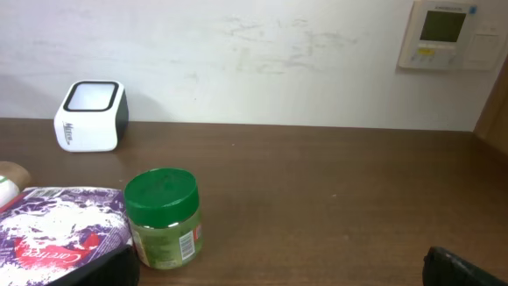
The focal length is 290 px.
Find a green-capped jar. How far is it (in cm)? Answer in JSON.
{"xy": [162, 189], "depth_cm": 26.7}
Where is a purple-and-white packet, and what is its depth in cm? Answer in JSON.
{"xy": [63, 223], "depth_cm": 24.9}
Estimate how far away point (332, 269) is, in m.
0.302
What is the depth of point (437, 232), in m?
0.367
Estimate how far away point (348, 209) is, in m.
0.396
